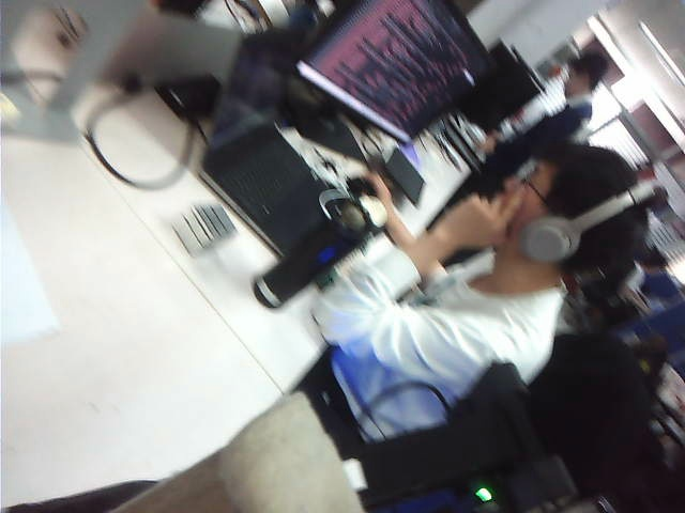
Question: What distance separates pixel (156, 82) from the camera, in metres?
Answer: about 0.933 m

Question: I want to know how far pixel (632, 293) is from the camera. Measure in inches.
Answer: about 181.2 in

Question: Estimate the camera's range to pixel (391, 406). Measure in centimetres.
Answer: about 100.6 cm

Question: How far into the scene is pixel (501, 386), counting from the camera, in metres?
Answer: about 0.355 m

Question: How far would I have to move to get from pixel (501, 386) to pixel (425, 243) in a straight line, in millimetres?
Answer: about 553 mm

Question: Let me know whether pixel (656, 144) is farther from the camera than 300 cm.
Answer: yes

